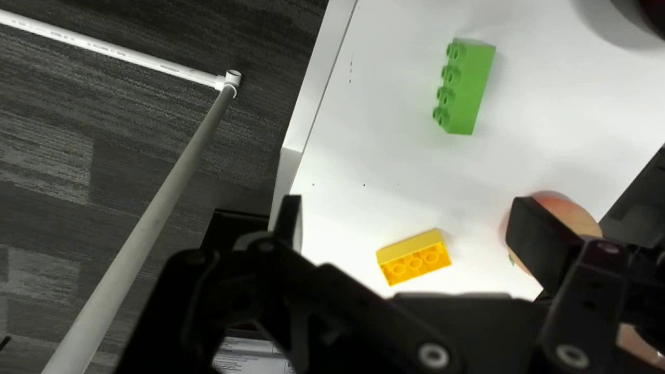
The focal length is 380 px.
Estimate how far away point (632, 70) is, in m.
0.30
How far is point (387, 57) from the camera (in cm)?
28.8
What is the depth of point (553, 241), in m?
0.13
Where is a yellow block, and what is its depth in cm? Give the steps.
Pixel: (414, 256)
Edges: (381, 268), (445, 245)
Size in the image = √((445 − 381)² + (268 − 245)²) = 68 px
True size ≈ 6.4 cm
Depth = focal length × true size ÷ size in the image = 380 × 6.4 ÷ 68 = 35.8 cm
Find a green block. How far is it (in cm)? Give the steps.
Pixel: (468, 87)
Edges: (443, 82), (483, 92)
Size in the image = √((483 − 443)² + (92 − 82)²) = 41 px
True size ≈ 3.0 cm
Depth = focal length × true size ÷ size in the image = 380 × 3.0 ÷ 41 = 27.8 cm
